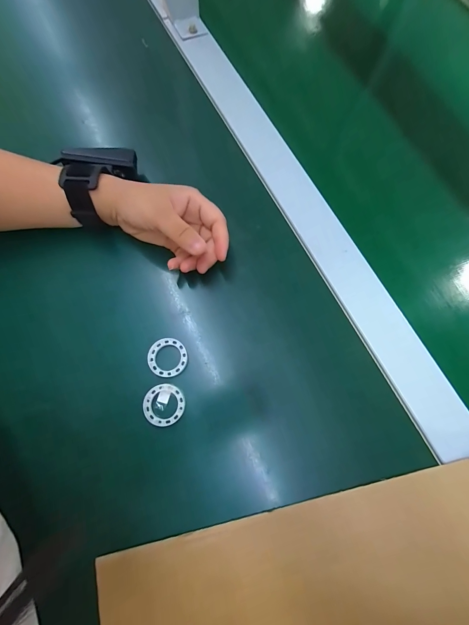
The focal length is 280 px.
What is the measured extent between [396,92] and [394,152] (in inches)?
6.61

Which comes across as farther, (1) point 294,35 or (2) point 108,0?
(1) point 294,35

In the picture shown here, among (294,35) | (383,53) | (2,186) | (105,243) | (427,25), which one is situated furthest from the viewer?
(294,35)

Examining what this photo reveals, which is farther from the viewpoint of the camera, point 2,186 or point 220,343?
point 220,343

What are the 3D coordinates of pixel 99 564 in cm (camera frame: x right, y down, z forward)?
(-10.6, 19.8, 22.4)

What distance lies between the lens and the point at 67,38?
581 mm

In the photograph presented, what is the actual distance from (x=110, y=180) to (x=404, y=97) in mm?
817

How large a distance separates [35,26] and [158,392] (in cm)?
71.7

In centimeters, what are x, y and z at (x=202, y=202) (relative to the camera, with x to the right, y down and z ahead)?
(-3.0, -10.6, 27.1)

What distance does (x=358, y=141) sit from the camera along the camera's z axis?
0.85 meters

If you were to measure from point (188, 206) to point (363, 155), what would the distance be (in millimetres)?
853

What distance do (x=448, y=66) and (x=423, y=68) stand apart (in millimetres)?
49

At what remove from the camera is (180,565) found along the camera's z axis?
0.23 m

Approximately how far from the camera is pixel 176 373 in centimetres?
26.6

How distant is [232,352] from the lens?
59.1cm

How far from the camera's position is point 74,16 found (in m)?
0.53

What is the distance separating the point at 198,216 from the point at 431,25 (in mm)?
734

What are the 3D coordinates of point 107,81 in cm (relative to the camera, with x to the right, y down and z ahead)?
(-31.7, -57.7, 70.9)

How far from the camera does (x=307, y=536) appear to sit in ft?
0.77

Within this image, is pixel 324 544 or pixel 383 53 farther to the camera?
pixel 383 53

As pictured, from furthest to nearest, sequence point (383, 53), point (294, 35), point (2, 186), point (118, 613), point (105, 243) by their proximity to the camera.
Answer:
1. point (294, 35)
2. point (383, 53)
3. point (105, 243)
4. point (2, 186)
5. point (118, 613)

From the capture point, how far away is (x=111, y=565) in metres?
0.22

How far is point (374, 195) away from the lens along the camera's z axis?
94.1cm
